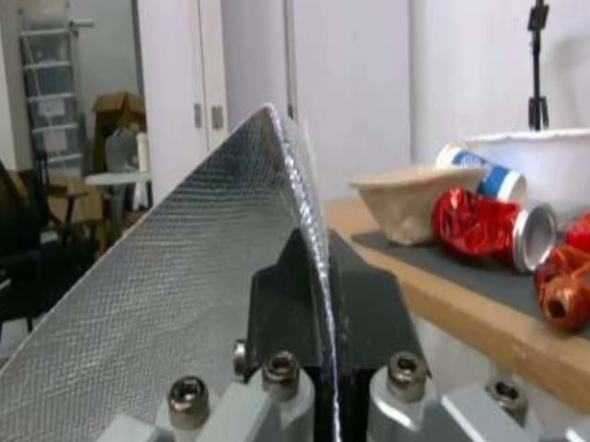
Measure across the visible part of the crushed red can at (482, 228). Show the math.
Real span ≈ 13.1 cm
Opposite edges: (431, 219), (555, 242)
Span in pixels = √((555 − 431)² + (242 − 219)²) = 126 px
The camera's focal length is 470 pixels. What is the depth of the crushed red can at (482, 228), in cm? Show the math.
Depth = focal length × real span ÷ span in pixels = 470 × 13.1 ÷ 126 = 48.9 cm
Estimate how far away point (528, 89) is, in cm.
112.0
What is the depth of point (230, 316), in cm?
17.3
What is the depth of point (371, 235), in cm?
67.7
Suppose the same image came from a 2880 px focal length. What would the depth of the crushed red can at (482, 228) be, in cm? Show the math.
Depth = focal length × real span ÷ span in pixels = 2880 × 13.1 ÷ 126 = 299.4 cm
